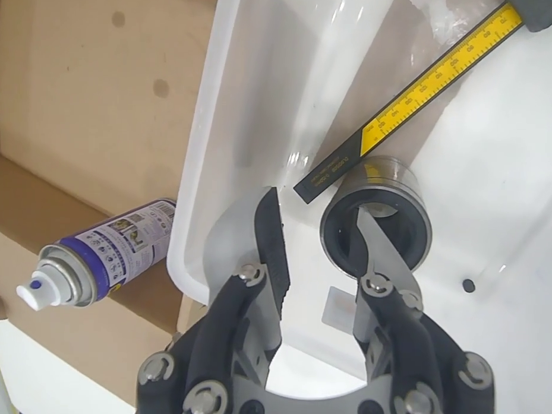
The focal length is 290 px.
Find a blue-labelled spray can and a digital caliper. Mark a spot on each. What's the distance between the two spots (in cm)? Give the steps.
Blue-labelled spray can: at (110, 248), depth ≈ 17.0 cm
Digital caliper: at (442, 70), depth ≈ 15.4 cm
Difference across the image ≈ 22.0 cm
Depth difference = 17.0 − 15.4 = 1.6 cm
Straight-line distance = √(difference across the image² + depth difference²) = √(22.0² + 1.6²) = 22.1 cm
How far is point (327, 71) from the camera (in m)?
0.176
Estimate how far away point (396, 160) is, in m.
0.181
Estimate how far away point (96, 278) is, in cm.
16.0
